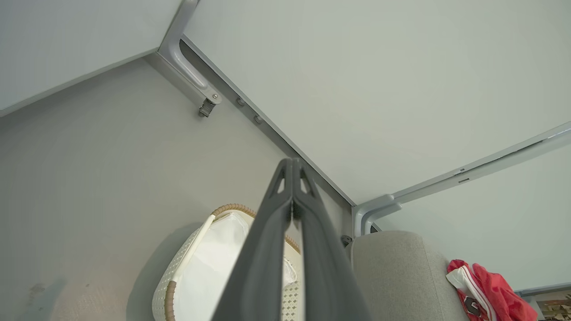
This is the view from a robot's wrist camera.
Okay, the seat located at (401, 272) versus the spot at pixel (93, 153): which one's closer to the camera?
(a) the spot at pixel (93, 153)
(b) the seat located at (401, 272)
Answer: (a)
what is distance of the clothing located at (486, 292) to the camera
(a) 9.3 inches
(b) 19.8 inches
Answer: (b)
I want to know how far the spot at pixel (455, 216) is from the camera.
(a) 36.1 inches
(b) 16.5 inches
Answer: (a)
Which one's further back, the spot at pixel (154, 57) or the spot at pixel (122, 92)?
(a) the spot at pixel (122, 92)
(b) the spot at pixel (154, 57)
Answer: (b)
Estimate how far from the lens the spot at pixel (521, 147) is.
(a) 13.6 inches
(b) 26.8 inches
(c) 52.7 inches
Answer: (b)
If I'm looking through this camera, how far away is the spot at pixel (328, 50)?
(a) 11.9 inches
(b) 25.2 inches
(c) 5.7 inches
Answer: (b)
Quick one: depth of the spot at pixel (122, 246)?
(a) 16.4 inches
(b) 35.1 inches
(c) 24.0 inches
Answer: (a)
